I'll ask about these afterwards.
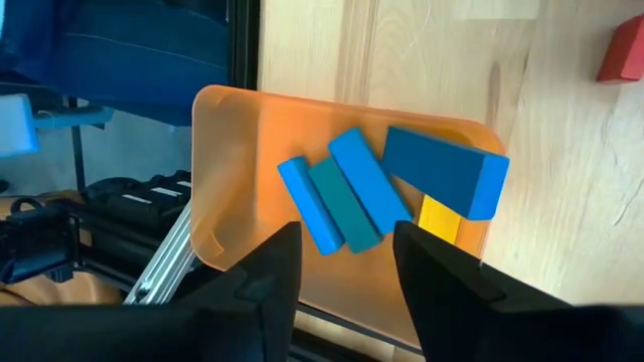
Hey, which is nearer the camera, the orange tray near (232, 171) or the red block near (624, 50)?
The red block.

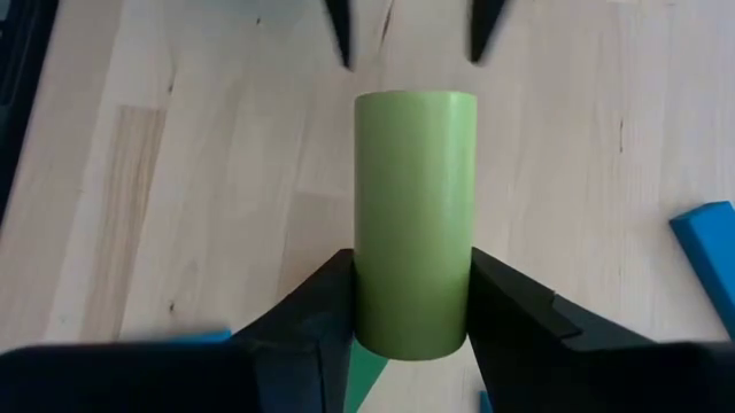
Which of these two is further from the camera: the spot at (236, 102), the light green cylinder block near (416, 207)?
The spot at (236, 102).

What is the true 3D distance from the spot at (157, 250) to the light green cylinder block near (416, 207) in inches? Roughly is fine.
About 8 in.

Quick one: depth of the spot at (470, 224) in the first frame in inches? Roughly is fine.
About 9 in.

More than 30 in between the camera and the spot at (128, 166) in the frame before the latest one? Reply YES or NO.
YES.

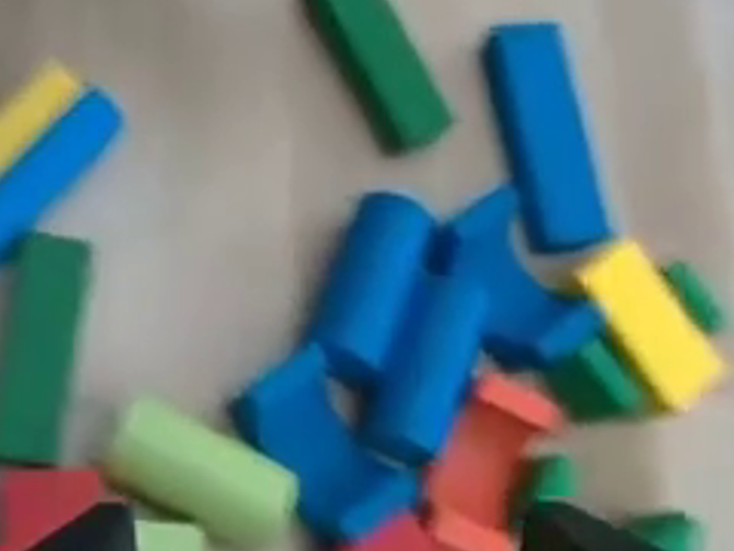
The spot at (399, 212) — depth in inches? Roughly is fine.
About 14 in.

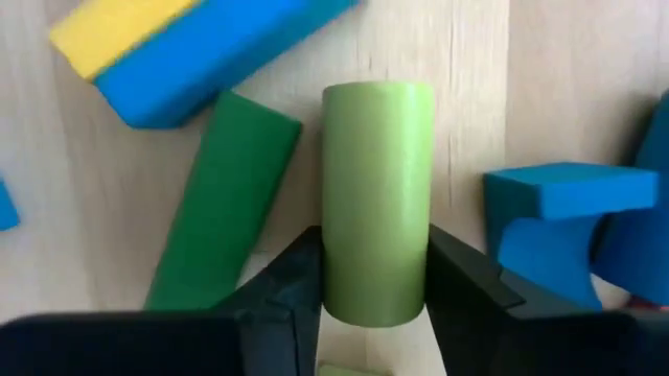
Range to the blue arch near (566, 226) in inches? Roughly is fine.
About 4 in.

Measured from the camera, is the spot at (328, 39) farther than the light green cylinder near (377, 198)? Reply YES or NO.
YES.

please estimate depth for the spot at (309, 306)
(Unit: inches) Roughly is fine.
About 3 in.

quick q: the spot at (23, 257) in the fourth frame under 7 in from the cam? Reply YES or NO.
YES.

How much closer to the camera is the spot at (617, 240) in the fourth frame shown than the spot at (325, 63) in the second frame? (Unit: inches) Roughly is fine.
6 in.

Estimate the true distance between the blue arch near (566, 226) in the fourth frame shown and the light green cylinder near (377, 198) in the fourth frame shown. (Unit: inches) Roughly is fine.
About 3 in.

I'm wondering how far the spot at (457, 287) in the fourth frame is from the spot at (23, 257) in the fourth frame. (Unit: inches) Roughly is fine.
About 5 in.

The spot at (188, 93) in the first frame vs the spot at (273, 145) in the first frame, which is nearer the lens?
The spot at (273, 145) in the first frame.

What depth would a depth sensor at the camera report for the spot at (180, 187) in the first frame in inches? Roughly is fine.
About 18 in.

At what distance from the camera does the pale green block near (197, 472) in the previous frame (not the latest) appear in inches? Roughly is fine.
About 12 in.

